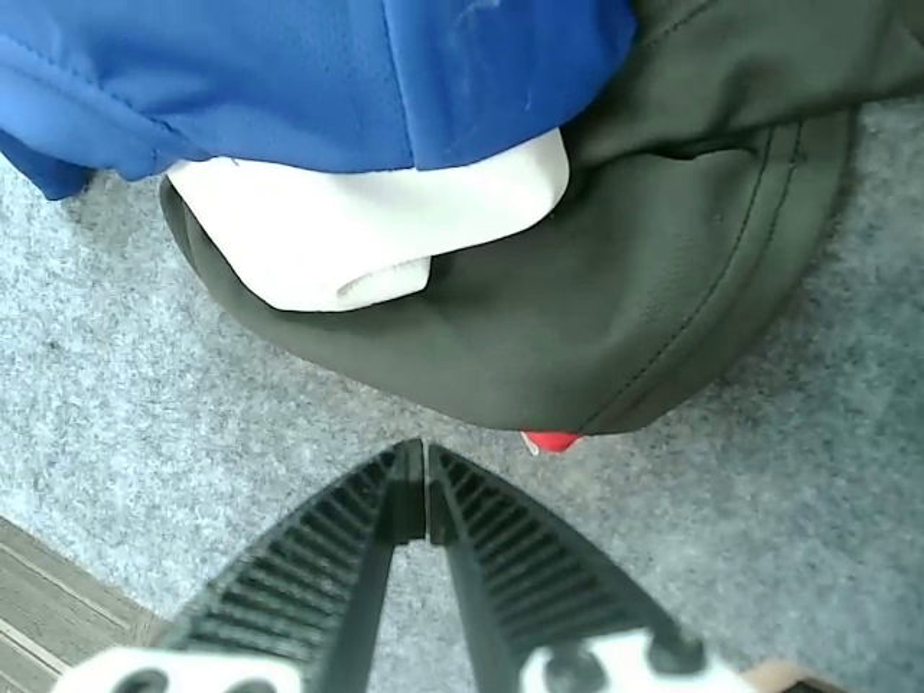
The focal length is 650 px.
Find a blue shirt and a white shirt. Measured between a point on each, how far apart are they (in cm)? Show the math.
Blue shirt: at (288, 71), depth ~ 11.7 cm
White shirt: at (363, 218), depth ~ 14.8 cm
Difference in the image plane ~ 2.2 cm
Depth difference = 14.8 - 11.7 = 3.1 cm
Distance = sqrt(difference in the image plane**2 + depth difference**2) = sqrt(2.2**2 + 3.1**2) = 3.8 cm
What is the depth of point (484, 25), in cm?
11.5
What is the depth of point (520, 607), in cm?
8.8
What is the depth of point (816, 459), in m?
0.173
